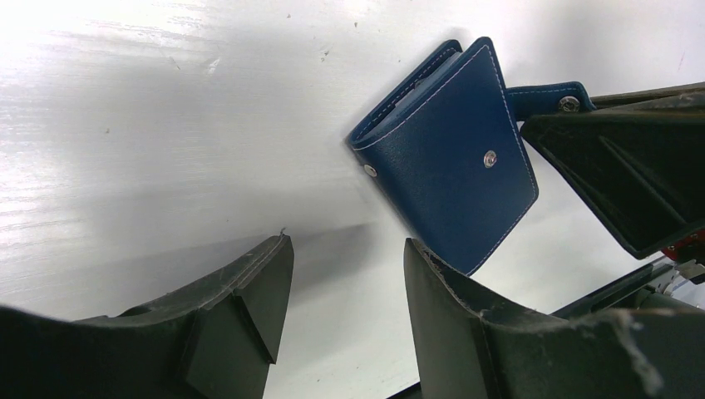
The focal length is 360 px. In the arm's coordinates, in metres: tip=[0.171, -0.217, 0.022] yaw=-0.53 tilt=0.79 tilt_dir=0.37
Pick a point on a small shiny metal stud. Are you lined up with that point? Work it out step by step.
Small shiny metal stud: pixel (569, 104)
Where the gripper would land if it went straight down: (328, 231)
Offset right in the picture: about 0.112 m
Offset up in the picture: about 0.054 m
Picture right, in the arm's axes = (cos(yaw), sin(yaw)) = (cos(-0.53), sin(-0.53)) = (0.863, -0.506)
Picture up, in the arm's axes = (-sin(yaw), cos(yaw)) = (0.506, 0.863)
Move = offset right * picture right + offset up * picture up = 0.112 * (0.863, -0.506) + 0.054 * (0.506, 0.863) = (0.124, -0.010) m
New position = tip + move = (0.171, -0.217) + (0.124, -0.010) = (0.295, -0.227) m
Length of the move = sqrt(0.124^2 + (-0.010)^2) = 0.124 m
Lined up (within 0.02 m)? 0.124 >= 0.02, so no
